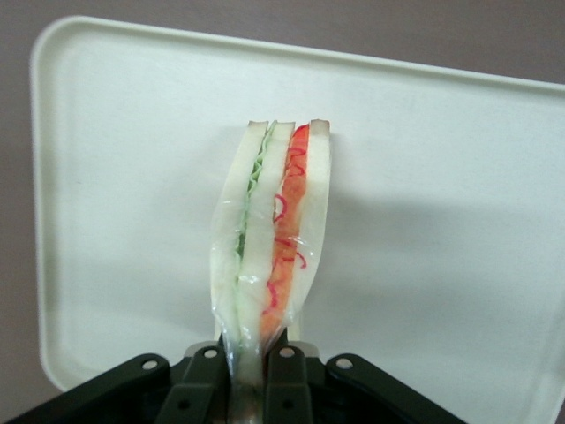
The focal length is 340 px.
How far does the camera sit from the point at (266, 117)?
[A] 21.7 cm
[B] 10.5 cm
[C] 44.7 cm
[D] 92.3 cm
A
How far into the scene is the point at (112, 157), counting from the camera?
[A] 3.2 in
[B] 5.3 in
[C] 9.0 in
C
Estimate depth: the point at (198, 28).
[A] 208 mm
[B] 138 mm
A
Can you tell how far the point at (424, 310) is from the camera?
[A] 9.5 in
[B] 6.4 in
A
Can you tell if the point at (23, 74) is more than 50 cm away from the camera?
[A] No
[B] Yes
A
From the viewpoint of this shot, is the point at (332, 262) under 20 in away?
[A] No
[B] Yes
B
